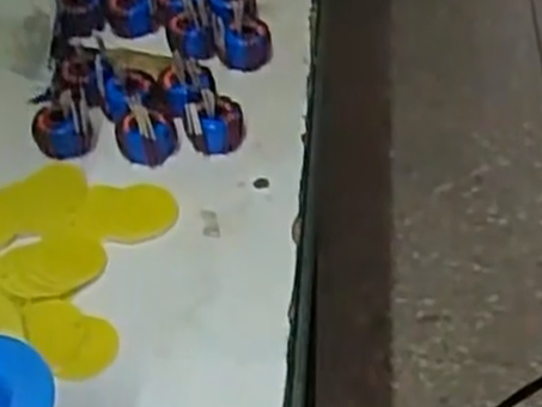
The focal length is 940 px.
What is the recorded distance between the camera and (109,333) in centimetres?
43.8

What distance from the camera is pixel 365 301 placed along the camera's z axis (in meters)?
1.380

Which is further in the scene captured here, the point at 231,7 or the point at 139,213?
the point at 231,7

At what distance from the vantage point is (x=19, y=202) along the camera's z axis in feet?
1.618

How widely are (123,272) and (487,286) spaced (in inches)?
42.39

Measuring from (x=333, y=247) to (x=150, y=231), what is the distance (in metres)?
0.924

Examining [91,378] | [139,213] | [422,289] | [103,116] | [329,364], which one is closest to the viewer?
[91,378]

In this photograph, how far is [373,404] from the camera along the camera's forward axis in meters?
1.271

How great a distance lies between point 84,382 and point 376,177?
122.3 cm

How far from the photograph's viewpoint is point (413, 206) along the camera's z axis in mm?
1543

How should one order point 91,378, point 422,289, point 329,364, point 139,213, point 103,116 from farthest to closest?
point 422,289 → point 329,364 → point 103,116 → point 139,213 → point 91,378

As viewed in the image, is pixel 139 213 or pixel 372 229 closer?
pixel 139 213

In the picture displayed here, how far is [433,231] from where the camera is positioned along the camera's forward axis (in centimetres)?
151.3

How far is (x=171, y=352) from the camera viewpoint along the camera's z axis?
1.425 ft

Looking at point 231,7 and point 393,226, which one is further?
point 393,226

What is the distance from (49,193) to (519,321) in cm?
105.0

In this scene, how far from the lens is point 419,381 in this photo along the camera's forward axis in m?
1.297

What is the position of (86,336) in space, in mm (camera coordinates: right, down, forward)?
(-86, 62, 434)

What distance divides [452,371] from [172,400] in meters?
0.973

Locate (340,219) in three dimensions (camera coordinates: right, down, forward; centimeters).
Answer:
(10.5, 2.5, 143.8)

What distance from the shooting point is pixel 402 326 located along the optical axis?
1.379 meters

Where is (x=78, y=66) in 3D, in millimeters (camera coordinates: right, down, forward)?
(-112, -79, 546)

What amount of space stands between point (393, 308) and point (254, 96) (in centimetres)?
89.8
